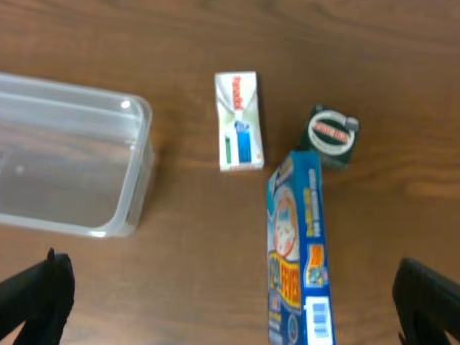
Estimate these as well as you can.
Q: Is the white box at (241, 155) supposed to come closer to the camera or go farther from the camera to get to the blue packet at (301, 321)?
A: closer
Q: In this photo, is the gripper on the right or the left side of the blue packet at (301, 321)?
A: left
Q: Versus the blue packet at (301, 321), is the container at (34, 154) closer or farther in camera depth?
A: farther
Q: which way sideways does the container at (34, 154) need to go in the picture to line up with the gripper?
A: right
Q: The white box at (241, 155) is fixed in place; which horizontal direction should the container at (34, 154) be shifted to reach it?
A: right
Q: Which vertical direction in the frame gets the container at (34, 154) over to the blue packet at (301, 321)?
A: down
